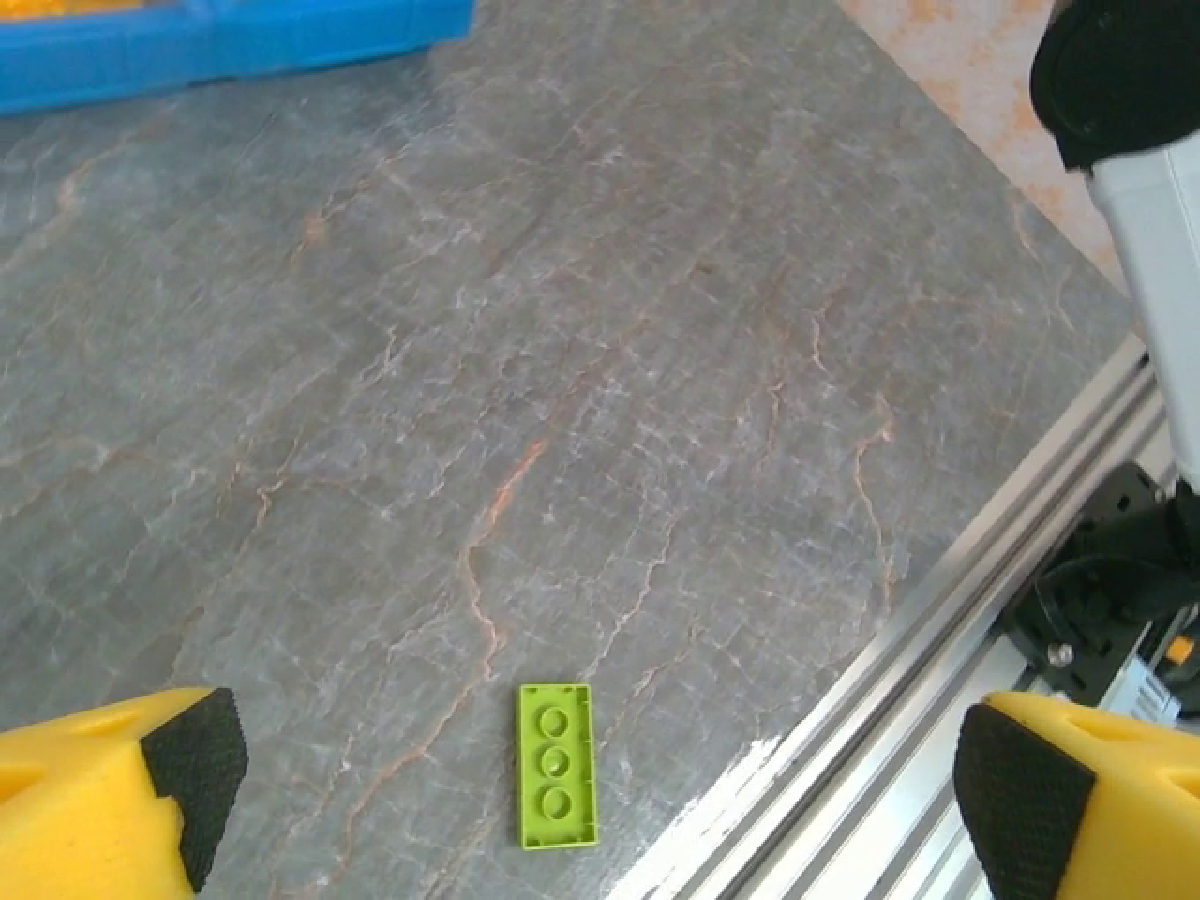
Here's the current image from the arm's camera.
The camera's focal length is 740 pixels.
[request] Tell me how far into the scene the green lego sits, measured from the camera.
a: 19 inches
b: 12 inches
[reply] b
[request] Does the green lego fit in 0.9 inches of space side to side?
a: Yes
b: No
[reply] b
